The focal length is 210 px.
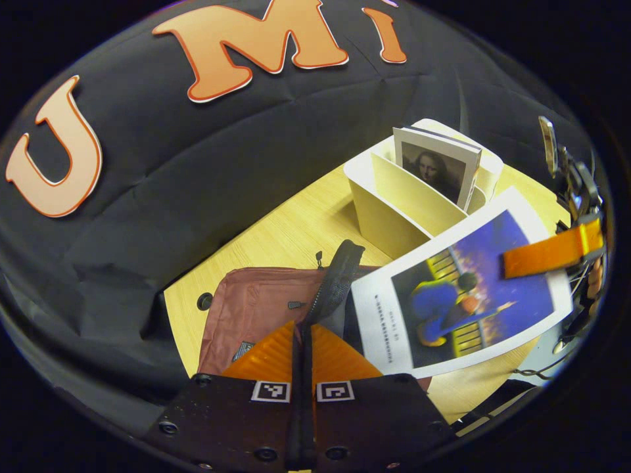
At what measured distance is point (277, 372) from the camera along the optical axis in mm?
76

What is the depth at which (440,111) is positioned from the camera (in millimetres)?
622

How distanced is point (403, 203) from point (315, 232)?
0.728 ft

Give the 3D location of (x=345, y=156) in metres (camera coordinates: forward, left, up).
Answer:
(0.589, -0.095, 0.275)

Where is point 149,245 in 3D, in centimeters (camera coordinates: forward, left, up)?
(36.1, 36.7, -2.1)

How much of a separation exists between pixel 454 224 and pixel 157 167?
52.9 cm

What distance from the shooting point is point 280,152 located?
0.437 meters

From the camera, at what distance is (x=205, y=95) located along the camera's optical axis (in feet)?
0.770

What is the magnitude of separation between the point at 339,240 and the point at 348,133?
34.2cm

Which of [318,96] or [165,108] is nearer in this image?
[165,108]

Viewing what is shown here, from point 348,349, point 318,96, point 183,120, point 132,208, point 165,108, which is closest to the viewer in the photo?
point 348,349

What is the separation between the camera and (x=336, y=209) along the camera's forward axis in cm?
53.7

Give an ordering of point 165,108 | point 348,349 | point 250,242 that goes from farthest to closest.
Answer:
point 250,242, point 165,108, point 348,349

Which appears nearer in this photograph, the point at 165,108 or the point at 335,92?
the point at 165,108

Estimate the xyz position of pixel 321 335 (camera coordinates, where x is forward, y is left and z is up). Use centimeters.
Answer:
(11.8, -0.5, -7.0)

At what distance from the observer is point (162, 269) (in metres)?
0.430

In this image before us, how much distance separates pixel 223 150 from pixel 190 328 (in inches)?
18.36

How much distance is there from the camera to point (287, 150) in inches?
17.52

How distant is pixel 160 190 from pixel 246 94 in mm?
259

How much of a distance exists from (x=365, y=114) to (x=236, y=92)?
14.14 inches

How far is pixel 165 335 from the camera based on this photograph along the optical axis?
0.410m

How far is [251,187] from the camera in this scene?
458mm

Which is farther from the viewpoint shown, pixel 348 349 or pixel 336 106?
pixel 336 106
